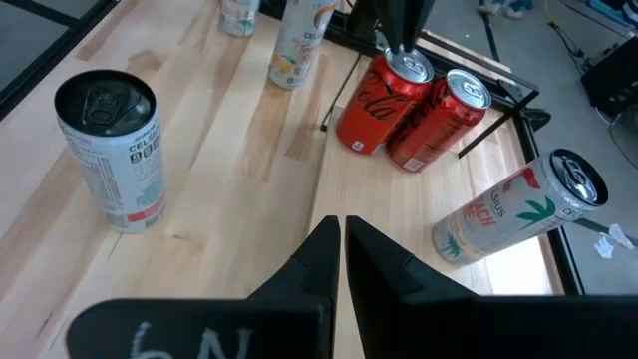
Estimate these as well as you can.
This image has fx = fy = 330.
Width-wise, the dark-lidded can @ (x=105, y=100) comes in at 54 millimeters.
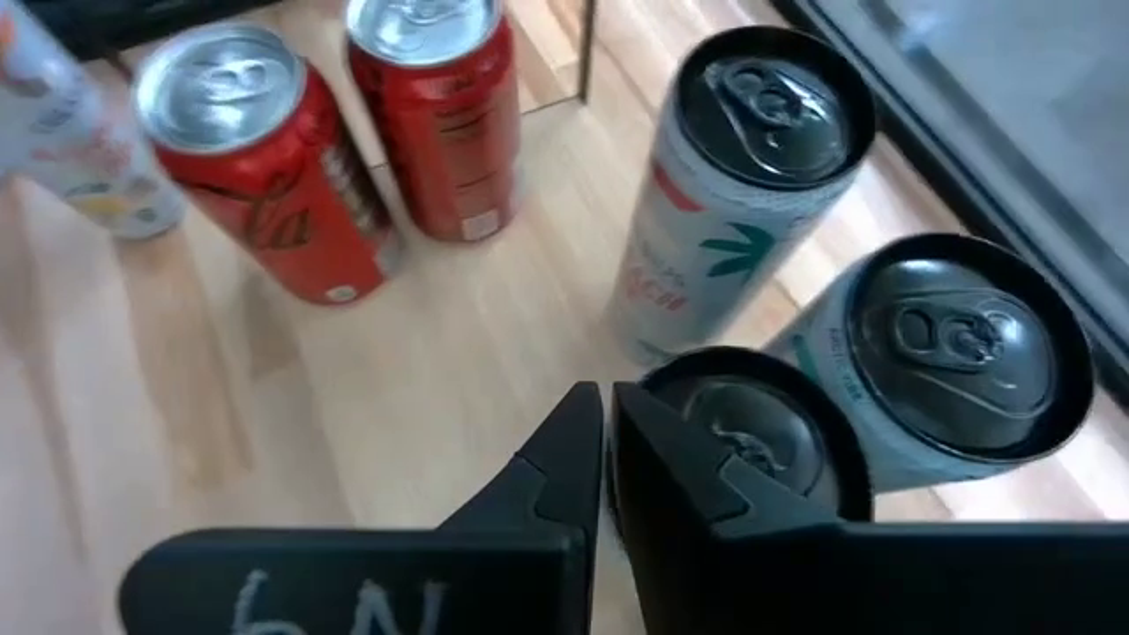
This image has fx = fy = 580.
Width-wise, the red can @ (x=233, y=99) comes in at 60 millimeters.
